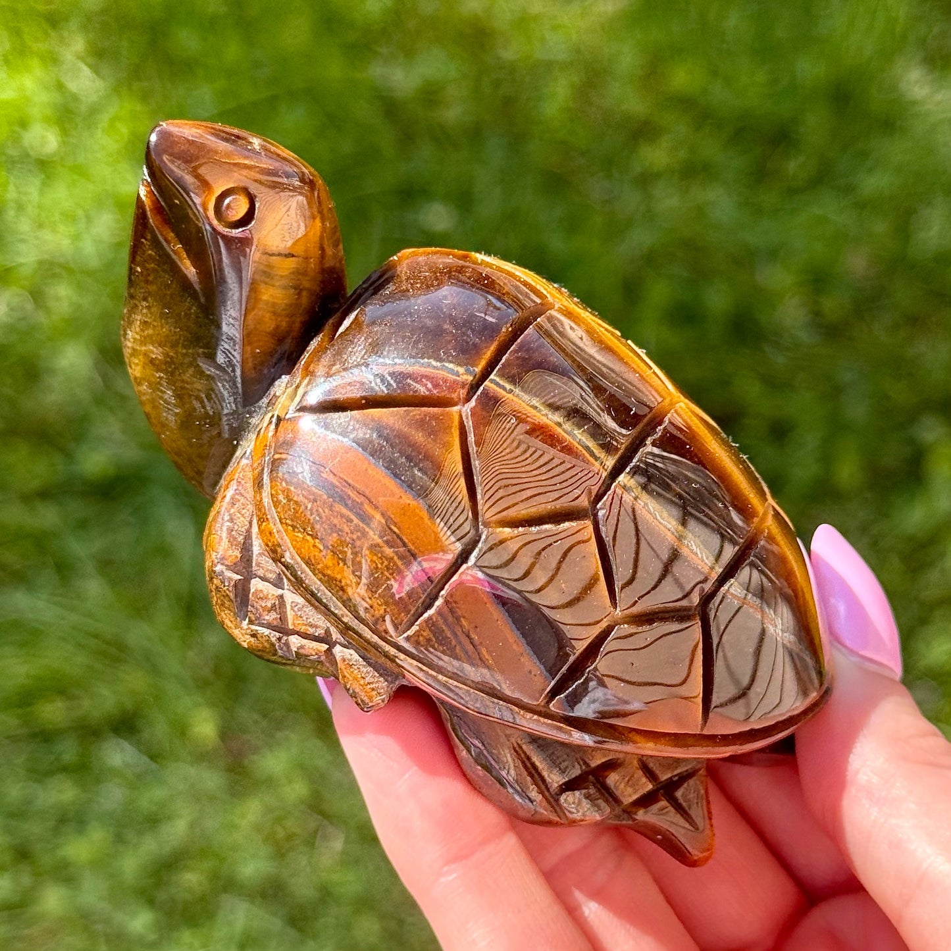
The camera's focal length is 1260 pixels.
The larger object between the brown tiger's eye stone seen at 489,517 and the carved turtle head seen at 222,284 turns out to be the brown tiger's eye stone.
The true width of the brown tiger's eye stone seen at 489,517 is 0.05 metres.
The brown tiger's eye stone seen at 489,517 is at a depth of 0.13 metres.
The range from the camera to the carved turtle head seen at 222,284 is 0.15 metres.
